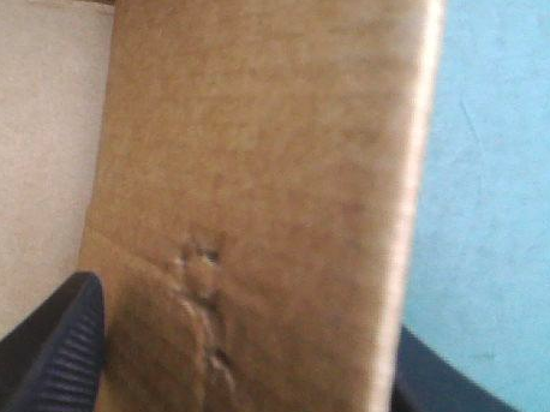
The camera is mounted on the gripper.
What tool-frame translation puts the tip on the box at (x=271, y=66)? Approximately 8 mm to the right, 56 mm up and 18 mm back.
